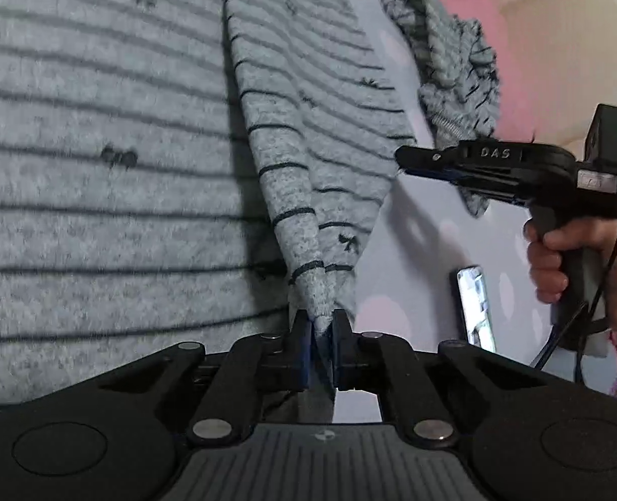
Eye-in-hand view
1. Could you check which is nearer to the camera, the spot at pixel (427, 466) or the spot at pixel (91, 195)?
A. the spot at pixel (91, 195)
B. the spot at pixel (427, 466)
B
2. Could you check which is nearer to the camera, the spot at pixel (117, 399) or the spot at pixel (258, 213)?
A. the spot at pixel (117, 399)
B. the spot at pixel (258, 213)
A
3. Could you check which is nearer to the camera, the spot at pixel (455, 287) or the spot at pixel (146, 276)?
A. the spot at pixel (455, 287)
B. the spot at pixel (146, 276)
B
4. Please tell me the depth of the spot at pixel (415, 220) as seen from the camera.
A. 0.341 meters
B. 0.188 meters
A
5. How distant is the spot at pixel (91, 195) from the spot at pixel (117, 399)?
A. 0.104 meters
B. 0.041 meters
C. 0.066 meters
D. 0.026 meters
A
